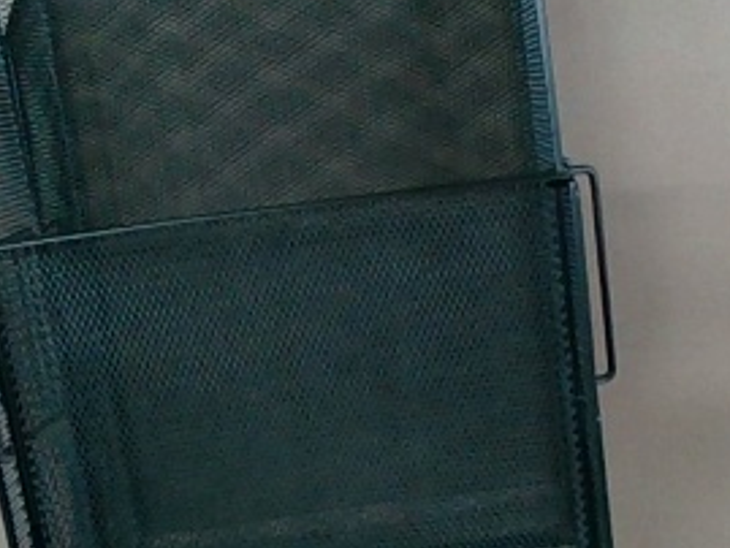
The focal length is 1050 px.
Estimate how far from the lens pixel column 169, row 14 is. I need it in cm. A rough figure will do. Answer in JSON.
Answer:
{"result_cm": 54}
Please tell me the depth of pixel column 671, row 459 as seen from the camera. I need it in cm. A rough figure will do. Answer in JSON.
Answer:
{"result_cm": 58}
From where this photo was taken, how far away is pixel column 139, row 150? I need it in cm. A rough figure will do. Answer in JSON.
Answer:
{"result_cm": 56}
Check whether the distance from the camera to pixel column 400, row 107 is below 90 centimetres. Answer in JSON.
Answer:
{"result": true}
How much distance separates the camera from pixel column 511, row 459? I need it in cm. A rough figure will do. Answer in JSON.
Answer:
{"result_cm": 58}
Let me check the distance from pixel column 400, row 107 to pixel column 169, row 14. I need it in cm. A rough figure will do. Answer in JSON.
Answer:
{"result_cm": 13}
